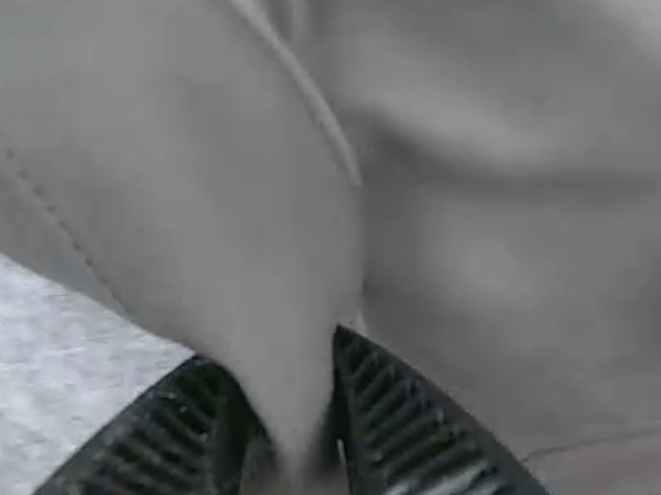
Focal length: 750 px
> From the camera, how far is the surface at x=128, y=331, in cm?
roughly 18.0 cm
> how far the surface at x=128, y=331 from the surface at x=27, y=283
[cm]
roughly 2.5 cm
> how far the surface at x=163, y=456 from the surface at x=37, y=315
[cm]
roughly 9.5 cm
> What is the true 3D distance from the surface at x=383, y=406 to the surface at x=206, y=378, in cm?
roughly 2.7 cm
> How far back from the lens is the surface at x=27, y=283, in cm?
roughly 17.4 cm
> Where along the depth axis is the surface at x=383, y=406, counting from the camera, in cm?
roughly 10.7 cm
